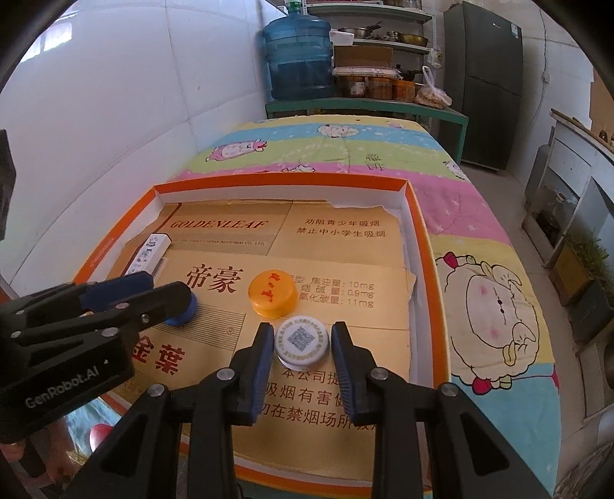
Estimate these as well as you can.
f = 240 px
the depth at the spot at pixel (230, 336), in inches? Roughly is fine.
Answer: 5
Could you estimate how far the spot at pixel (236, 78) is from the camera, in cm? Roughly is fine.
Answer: 52
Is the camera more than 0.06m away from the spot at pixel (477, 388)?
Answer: Yes
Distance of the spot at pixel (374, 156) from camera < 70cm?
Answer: Yes
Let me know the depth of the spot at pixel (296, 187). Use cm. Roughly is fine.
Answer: 22
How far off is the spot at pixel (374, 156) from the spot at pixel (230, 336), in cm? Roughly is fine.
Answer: 31
